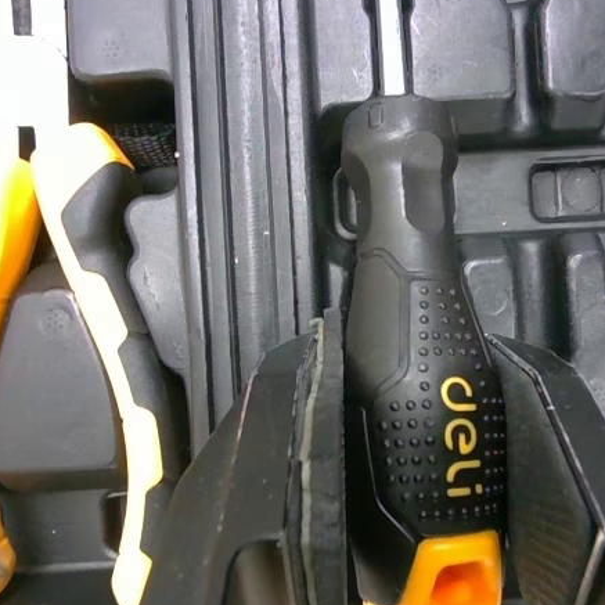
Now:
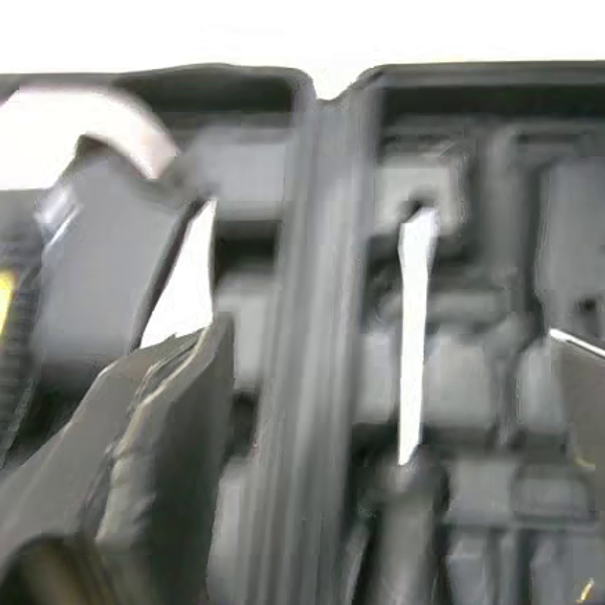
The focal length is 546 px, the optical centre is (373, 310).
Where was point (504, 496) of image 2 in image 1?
[523, 196]
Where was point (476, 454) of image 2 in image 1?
[483, 153]
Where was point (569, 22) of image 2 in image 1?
out of view
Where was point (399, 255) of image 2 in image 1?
out of view
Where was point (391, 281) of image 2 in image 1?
out of view
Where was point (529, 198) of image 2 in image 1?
out of view
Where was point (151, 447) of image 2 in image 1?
on the gripper
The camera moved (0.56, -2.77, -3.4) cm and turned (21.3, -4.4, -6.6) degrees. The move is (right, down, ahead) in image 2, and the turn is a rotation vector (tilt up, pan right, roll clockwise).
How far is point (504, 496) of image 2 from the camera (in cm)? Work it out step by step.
Match in image 1: (523, 196)
Lens distortion: small
Corrected for the turn = (523, 196) rotated by (-21.3, 4.4, 6.6) degrees = (570, 422)
Disparity in y = 422 - 496 = -74 px
Pixels from centre = 422 - 310 = 112 px
Depth = (focal length × move down - pixels from centre × move ahead) / disparity = (546 × (-2.77) - 112 × (-3.4)) / (-74) = (-1512.42 - (-380.8)) / (-74) = -1131.62 / (-74) = 15.3 cm
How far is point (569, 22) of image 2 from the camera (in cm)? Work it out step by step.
Match in image 1: out of view, so can't triangulate
Depth ≈ 22.6 cm
